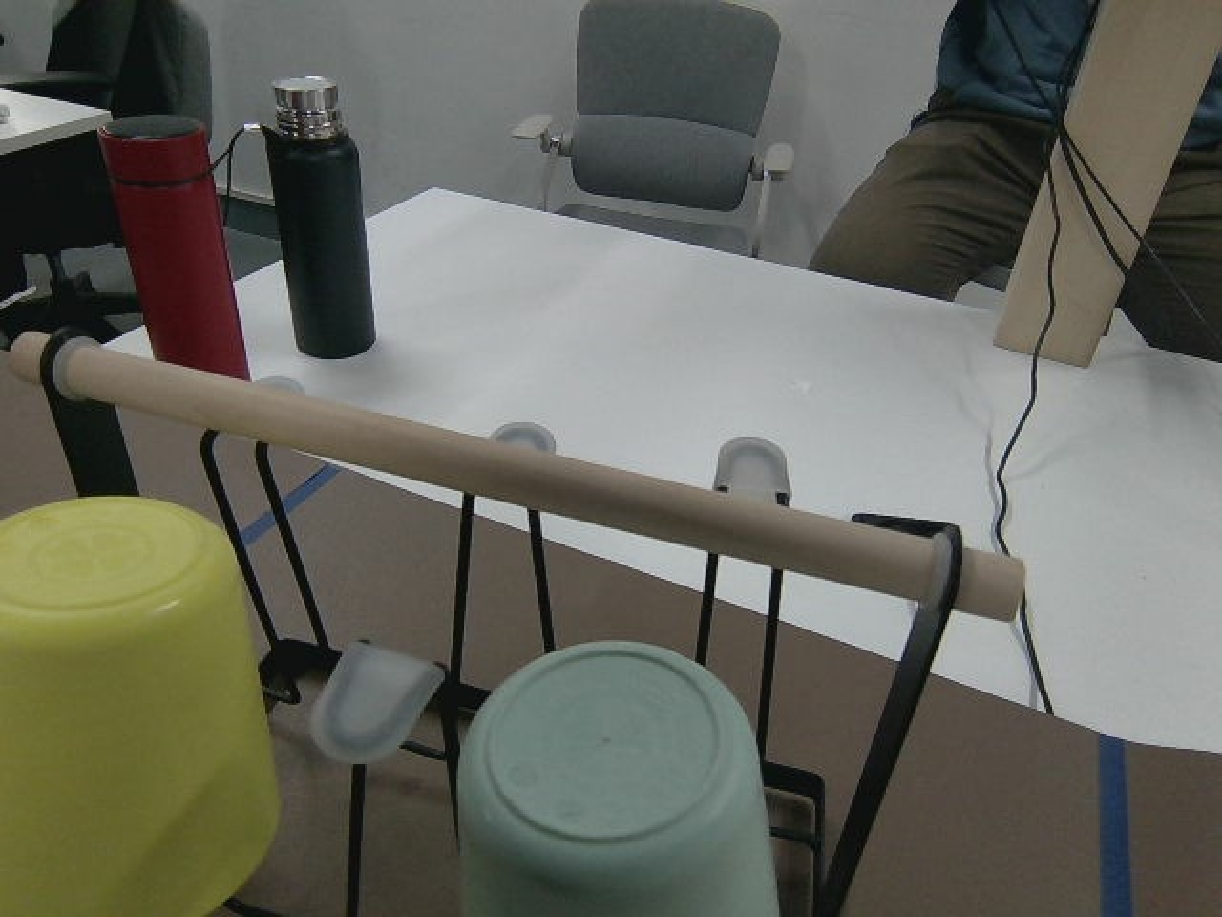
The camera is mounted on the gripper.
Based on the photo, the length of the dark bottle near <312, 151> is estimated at 22.9 cm.
